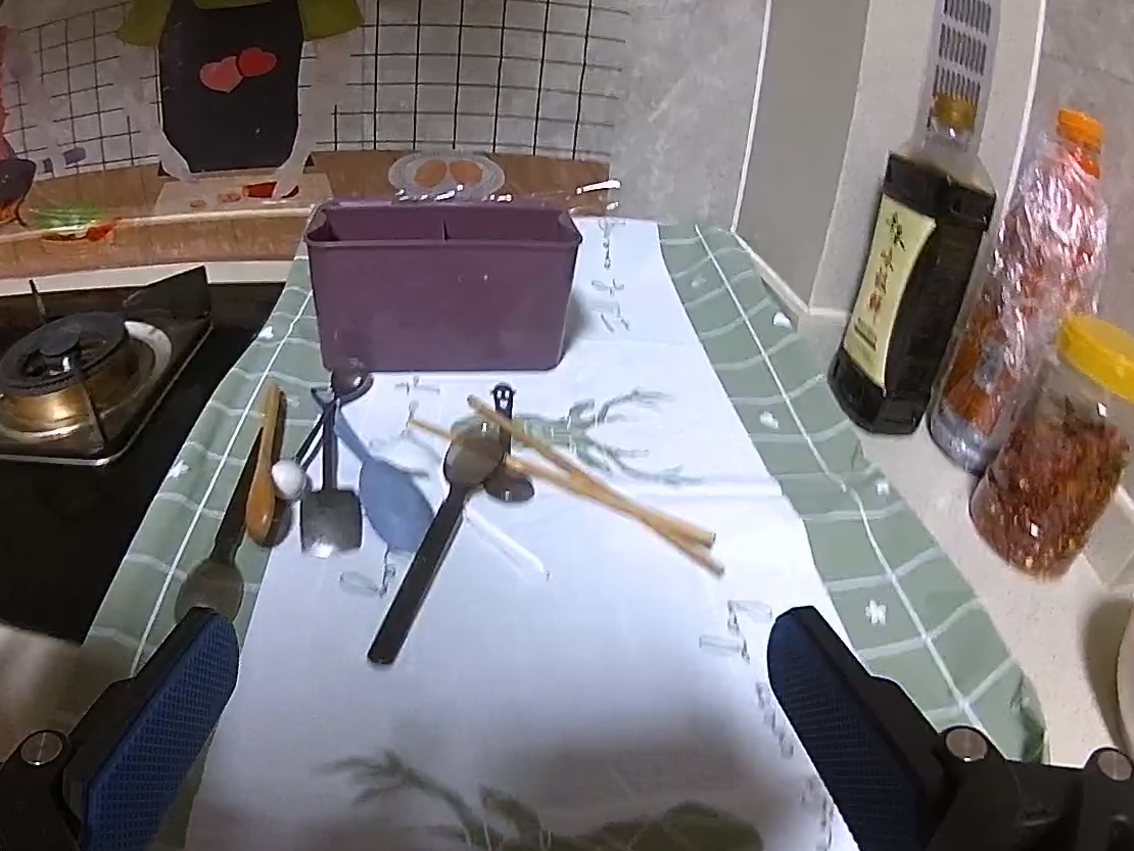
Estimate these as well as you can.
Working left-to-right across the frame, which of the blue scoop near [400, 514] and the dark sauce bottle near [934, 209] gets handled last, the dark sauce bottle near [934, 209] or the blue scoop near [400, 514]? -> the dark sauce bottle
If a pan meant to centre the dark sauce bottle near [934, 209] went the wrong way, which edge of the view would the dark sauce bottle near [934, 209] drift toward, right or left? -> right
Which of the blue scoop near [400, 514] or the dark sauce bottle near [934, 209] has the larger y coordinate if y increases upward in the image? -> the dark sauce bottle
